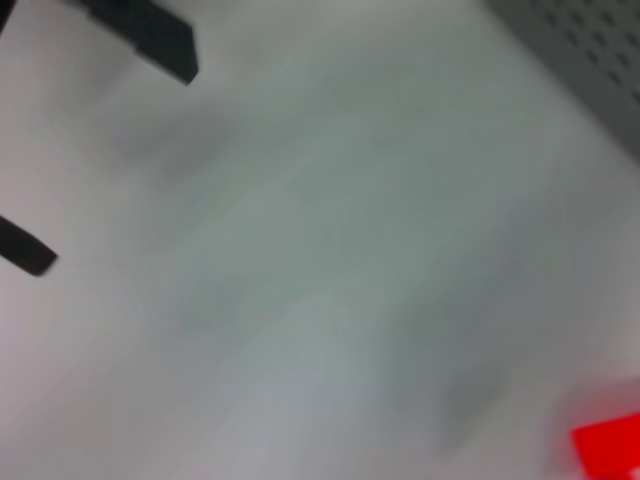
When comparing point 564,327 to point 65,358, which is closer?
point 564,327

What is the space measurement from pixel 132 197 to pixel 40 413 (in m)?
0.097

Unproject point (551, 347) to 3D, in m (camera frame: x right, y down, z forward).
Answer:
(0.080, 0.038, 0.218)

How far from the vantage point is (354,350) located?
0.232 m

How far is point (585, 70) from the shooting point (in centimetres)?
21.3

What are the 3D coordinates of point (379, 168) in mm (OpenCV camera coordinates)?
(22, -30, 250)

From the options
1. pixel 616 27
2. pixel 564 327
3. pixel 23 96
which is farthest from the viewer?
pixel 23 96

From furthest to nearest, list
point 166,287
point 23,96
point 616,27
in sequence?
point 23,96 > point 166,287 > point 616,27

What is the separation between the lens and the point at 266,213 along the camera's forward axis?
10.02 inches

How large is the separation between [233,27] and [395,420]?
189 millimetres

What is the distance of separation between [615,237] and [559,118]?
52 mm

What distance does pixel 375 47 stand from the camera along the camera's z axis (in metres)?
0.266

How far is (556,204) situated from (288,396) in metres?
0.126

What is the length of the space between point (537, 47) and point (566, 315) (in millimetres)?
101

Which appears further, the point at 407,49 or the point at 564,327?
the point at 407,49

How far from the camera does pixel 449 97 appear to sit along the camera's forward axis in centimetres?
25.3

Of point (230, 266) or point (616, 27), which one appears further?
point (230, 266)

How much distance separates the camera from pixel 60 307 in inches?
10.32

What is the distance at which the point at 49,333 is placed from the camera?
0.260 m

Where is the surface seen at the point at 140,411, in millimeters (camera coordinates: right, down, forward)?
(-74, 67, 242)

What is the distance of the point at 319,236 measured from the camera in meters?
0.247

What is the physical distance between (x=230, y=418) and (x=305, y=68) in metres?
0.152

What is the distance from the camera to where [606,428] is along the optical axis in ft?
0.669
